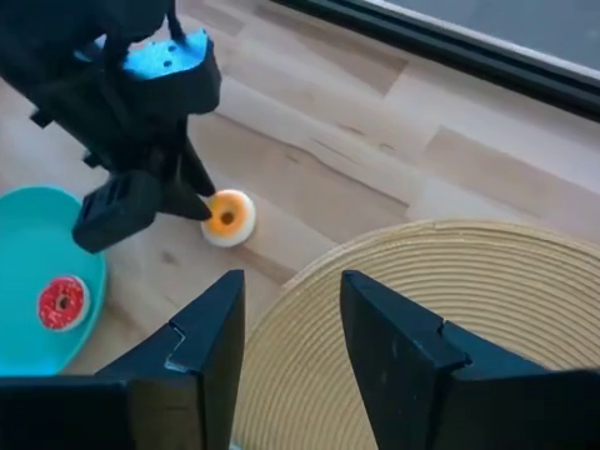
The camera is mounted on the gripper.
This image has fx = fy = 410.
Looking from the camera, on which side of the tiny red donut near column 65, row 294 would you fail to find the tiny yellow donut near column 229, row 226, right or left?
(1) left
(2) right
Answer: (1)
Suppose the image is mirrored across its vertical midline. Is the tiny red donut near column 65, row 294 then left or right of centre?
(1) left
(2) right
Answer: (2)
